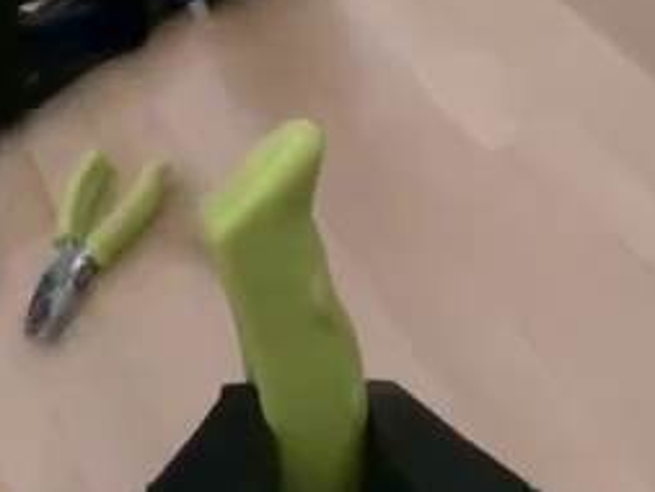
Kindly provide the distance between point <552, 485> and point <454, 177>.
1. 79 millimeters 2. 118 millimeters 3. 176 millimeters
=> 3. 176 millimeters
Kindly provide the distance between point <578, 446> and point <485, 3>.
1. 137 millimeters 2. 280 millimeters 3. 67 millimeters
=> 2. 280 millimeters
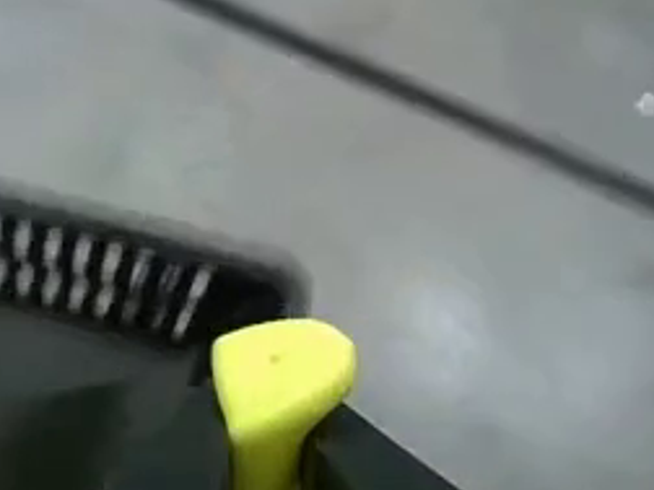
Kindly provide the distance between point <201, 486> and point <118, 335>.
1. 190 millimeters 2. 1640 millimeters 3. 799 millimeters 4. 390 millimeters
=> 1. 190 millimeters
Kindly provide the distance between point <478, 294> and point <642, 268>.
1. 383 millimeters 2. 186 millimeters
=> 1. 383 millimeters
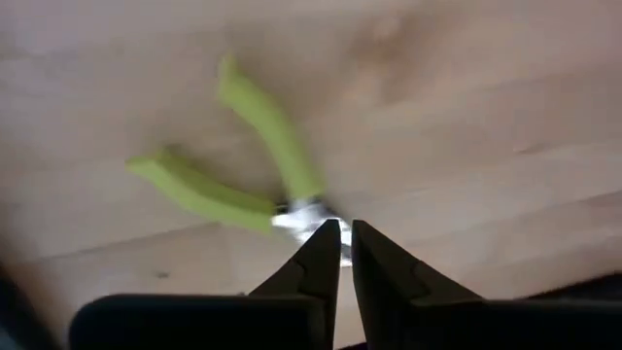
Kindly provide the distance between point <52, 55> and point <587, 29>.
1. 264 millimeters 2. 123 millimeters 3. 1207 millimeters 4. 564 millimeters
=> 1. 264 millimeters
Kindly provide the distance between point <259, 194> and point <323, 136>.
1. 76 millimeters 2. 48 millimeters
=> 2. 48 millimeters
